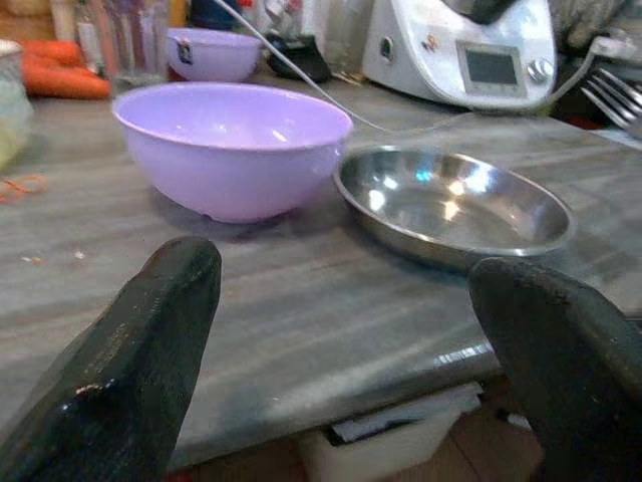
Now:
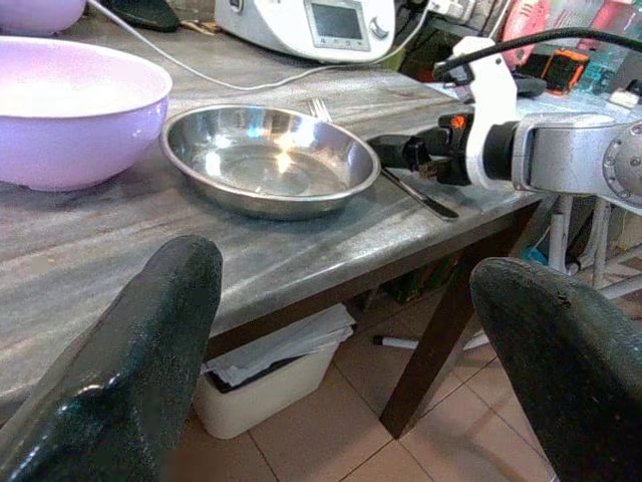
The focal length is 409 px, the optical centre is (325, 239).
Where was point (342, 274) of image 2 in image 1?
hidden
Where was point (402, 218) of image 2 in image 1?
[605, 282]
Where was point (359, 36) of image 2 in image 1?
[514, 82]
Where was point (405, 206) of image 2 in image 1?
[605, 267]
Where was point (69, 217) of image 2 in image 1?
[245, 249]
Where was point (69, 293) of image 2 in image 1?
[247, 330]
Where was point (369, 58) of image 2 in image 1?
[525, 104]
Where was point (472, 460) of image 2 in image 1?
out of view
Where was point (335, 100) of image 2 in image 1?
[492, 147]
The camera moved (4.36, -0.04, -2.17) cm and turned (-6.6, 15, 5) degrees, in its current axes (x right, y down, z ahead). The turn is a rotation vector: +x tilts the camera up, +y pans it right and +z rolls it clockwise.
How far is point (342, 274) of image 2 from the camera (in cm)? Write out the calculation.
Match in image 1: hidden, so can't triangulate
Estimated depth ≈ 25.9 cm
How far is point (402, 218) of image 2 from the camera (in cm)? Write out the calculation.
Match in image 1: (605, 282)
Lens distortion: small
Corrected for the turn = (605, 282) rotated by (6.6, -15, -5) degrees = (469, 215)
Disparity in x = 469 − 402 = 67 px
Pixels from centre = 469 − 325 = 144 px
Depth = (focal length × move right − pixels from centre × move ahead) ÷ disparity = (409 × 4.36 − 144 × (-2.17)) ÷ 67 = (1783.24 − (-312.48)) ÷ 67 = 2095.72 ÷ 67 = 31.3 cm
